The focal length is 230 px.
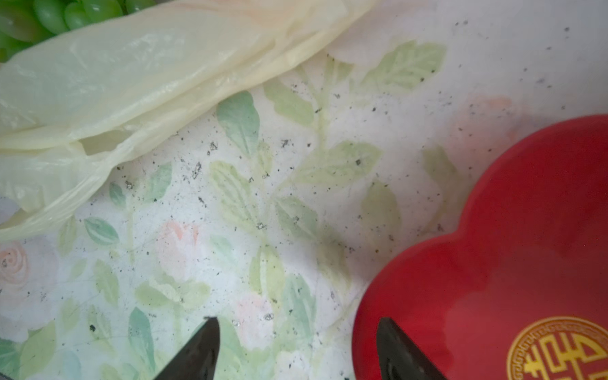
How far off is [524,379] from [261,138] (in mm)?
199

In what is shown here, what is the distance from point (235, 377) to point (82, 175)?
161 mm

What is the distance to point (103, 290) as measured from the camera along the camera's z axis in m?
0.184

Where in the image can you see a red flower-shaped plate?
[508, 249]

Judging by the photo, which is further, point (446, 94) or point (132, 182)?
point (132, 182)

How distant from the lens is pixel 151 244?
0.177 meters

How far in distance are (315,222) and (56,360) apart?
0.258 m

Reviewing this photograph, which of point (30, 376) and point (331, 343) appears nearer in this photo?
point (331, 343)

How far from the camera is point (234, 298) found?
16.4cm

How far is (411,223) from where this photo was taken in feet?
0.483

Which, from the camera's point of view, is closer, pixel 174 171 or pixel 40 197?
pixel 40 197

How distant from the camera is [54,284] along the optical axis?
19.2cm

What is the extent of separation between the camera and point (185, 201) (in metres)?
0.174

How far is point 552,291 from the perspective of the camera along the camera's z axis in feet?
0.378

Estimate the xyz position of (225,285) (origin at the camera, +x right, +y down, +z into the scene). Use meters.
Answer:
(-0.059, 0.067, 0.166)

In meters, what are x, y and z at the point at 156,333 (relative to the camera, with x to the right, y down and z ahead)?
(-0.118, 0.107, 0.174)

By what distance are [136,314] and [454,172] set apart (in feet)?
0.833

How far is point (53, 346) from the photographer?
0.624ft
